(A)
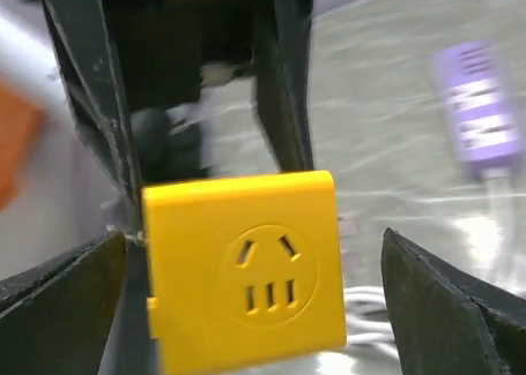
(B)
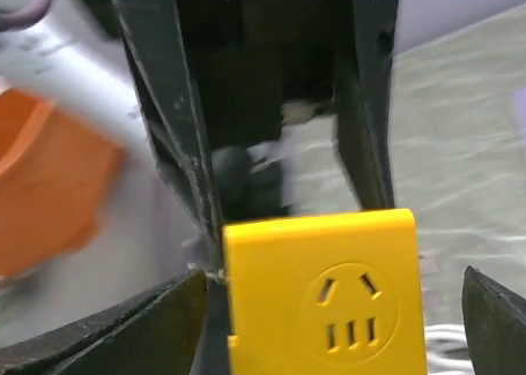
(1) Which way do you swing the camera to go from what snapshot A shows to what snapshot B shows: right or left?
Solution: left
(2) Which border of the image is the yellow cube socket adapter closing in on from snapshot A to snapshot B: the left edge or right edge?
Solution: right edge
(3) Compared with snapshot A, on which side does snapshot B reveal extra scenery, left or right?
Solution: left
